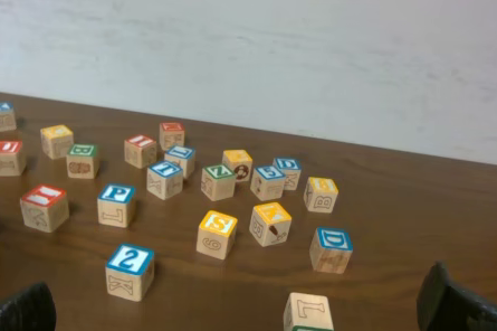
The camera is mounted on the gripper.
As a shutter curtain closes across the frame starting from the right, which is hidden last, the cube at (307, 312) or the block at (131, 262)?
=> The block
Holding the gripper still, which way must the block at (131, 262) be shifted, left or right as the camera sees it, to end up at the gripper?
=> Right
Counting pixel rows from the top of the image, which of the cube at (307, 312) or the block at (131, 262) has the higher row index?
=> The cube
